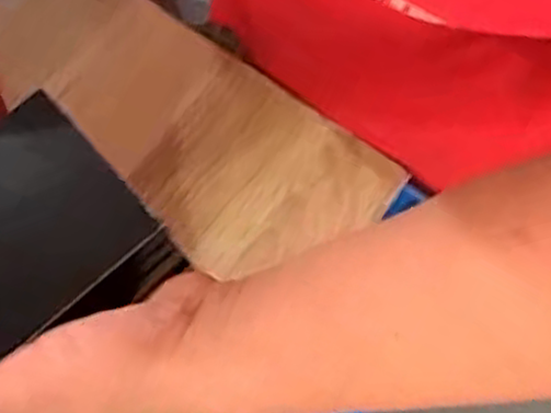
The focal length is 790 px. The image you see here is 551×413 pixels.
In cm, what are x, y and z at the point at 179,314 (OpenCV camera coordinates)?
(-3.6, 3.9, 29.5)

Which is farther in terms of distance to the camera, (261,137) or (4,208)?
(261,137)

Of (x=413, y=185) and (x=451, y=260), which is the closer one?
(x=451, y=260)

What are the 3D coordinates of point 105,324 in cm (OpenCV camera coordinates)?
(-6.2, 4.3, 29.2)

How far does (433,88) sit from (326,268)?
141 mm

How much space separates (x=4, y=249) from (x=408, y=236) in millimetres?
178

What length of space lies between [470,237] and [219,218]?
252 millimetres

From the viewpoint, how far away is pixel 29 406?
287 millimetres

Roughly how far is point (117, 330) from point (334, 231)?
0.723 feet

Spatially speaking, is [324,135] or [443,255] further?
[324,135]

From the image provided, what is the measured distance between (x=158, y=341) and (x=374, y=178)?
239 mm

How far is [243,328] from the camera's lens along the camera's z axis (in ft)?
0.928

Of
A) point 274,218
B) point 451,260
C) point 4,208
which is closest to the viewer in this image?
point 451,260

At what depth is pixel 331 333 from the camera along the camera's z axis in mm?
271

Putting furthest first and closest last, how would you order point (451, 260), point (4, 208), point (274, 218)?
point (274, 218) → point (4, 208) → point (451, 260)

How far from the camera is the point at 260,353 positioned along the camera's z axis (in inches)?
10.88

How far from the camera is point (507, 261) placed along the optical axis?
0.251 m

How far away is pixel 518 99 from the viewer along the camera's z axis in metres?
0.366

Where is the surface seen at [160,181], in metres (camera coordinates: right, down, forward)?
(-0.074, -0.017, 0.503)

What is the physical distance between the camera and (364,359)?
266mm

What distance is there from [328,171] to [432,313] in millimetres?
249

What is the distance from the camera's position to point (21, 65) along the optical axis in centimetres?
52.6

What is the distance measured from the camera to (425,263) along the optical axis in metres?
0.264
